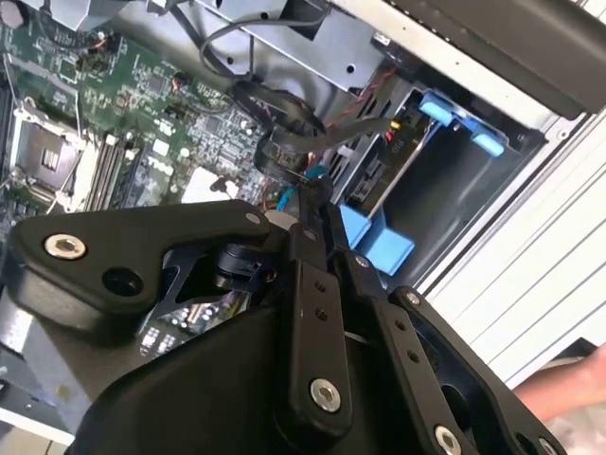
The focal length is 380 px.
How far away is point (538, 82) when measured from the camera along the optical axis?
163 millimetres

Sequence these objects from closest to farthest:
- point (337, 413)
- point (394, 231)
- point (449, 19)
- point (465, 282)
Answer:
point (337, 413), point (449, 19), point (394, 231), point (465, 282)

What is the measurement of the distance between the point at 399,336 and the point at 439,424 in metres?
0.023

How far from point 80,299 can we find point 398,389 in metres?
0.062

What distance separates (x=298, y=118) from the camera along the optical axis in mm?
329

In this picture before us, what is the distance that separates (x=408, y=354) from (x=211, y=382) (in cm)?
4.6

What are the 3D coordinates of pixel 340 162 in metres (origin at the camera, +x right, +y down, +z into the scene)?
(0.027, -0.044, 0.263)

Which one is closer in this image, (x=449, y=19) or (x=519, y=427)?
(x=519, y=427)

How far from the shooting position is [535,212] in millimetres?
360

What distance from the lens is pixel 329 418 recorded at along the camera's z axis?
0.062 m

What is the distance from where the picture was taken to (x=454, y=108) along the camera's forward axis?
0.623 feet

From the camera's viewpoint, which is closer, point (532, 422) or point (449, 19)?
point (532, 422)

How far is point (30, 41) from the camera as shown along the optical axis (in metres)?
0.324

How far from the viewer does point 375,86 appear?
9.36 inches

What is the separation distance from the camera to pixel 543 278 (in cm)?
39.1

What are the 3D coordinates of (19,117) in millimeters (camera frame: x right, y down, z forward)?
(-269, -103, 353)

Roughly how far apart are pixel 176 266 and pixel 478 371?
8.1 cm
